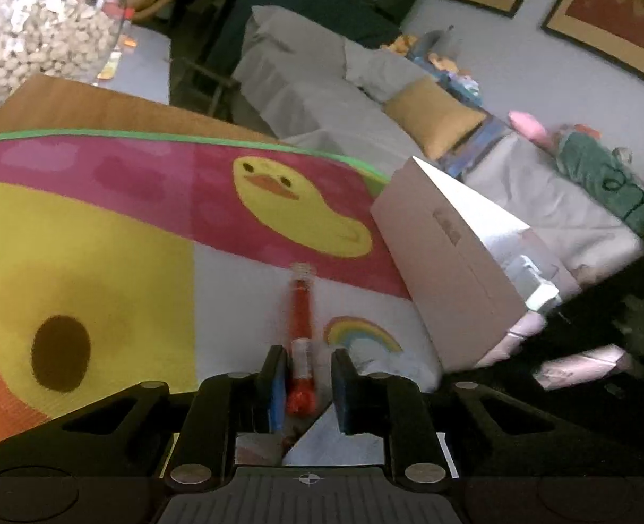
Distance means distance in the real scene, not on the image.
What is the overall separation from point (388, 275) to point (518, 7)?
75.94 inches

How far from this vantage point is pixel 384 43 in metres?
2.118

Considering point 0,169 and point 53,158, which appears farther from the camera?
point 53,158

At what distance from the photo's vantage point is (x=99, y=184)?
7.42 inches

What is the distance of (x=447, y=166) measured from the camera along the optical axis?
1352 millimetres

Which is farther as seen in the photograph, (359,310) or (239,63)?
(239,63)

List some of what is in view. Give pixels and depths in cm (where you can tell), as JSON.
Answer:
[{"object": "covered sofa", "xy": [354, 90]}, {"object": "open pink-white box", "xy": [455, 262], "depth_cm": 25.5}, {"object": "slim red tube", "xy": [300, 321]}, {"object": "duck-print mat", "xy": [41, 241], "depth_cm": 14.0}, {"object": "wooden board", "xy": [105, 108], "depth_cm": 27.6}]

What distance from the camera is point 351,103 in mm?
1357

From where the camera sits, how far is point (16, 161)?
0.165 meters

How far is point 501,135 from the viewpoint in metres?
1.224

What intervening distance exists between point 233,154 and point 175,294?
182 millimetres

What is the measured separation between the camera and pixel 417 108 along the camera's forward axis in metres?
1.419

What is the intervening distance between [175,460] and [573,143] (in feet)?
4.025

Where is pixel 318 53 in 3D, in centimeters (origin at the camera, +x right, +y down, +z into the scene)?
(-1.2, -106.1, 184.0)

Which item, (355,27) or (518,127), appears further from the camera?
(355,27)

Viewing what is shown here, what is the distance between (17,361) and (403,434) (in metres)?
0.119

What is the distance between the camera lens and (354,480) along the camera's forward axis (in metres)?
0.059

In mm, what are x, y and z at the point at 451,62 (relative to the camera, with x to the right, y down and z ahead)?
(626, -952, 1673)
